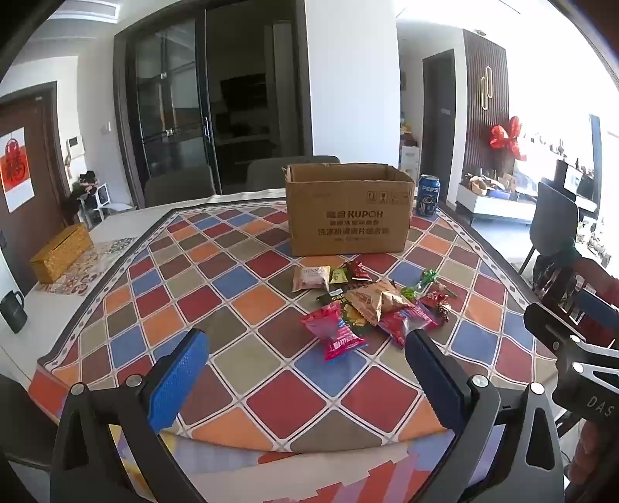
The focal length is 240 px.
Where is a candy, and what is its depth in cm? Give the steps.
Position in the image: (306, 278)
Endpoints: (293, 279), (329, 278)
Span in the image = √((329 - 293)² + (279 - 278)²) = 36 px
True span ≈ 5.9 cm
Distance from the camera = focal length × true span / span in the image = 240 × 5.9 / 36 = 39.3 cm
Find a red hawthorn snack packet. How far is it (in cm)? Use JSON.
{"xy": [398, 324], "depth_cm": 29.4}
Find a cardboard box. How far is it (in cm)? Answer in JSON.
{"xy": [342, 208], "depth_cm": 40.4}
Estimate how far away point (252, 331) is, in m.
0.319
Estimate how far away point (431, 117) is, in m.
2.701
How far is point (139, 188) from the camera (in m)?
1.611
